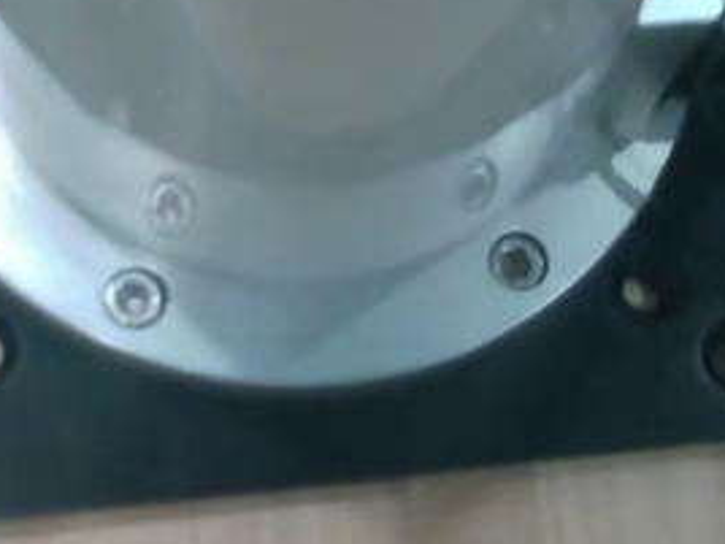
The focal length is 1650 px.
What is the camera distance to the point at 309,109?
0.182 meters

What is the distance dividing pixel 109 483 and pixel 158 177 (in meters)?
0.049

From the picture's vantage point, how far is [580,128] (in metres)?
0.240

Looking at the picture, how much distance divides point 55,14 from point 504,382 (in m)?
0.097

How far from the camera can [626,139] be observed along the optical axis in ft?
0.805

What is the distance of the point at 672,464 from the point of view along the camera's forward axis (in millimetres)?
250

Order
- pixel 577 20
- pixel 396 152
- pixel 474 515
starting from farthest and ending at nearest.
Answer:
pixel 474 515
pixel 396 152
pixel 577 20

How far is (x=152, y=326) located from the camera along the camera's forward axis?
0.230 m

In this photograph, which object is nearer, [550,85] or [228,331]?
[550,85]

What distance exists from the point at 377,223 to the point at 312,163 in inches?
0.97

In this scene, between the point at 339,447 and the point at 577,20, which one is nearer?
the point at 577,20

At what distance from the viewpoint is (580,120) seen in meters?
0.237

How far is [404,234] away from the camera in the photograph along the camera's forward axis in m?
0.228

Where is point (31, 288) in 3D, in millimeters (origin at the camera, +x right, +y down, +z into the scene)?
(-45, 2, 229)

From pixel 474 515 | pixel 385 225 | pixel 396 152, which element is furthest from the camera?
pixel 474 515

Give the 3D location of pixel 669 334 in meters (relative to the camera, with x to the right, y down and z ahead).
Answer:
(0.047, 0.009, 0.252)

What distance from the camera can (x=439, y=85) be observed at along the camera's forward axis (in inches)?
7.13

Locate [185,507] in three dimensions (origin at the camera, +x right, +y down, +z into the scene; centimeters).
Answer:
(-2.6, 3.4, 23.9)

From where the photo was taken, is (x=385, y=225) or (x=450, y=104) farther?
(x=385, y=225)

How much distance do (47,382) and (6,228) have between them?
2.3cm

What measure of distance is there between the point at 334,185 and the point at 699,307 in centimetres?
7.4

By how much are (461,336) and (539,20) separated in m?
0.073

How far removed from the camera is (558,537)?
24.5cm
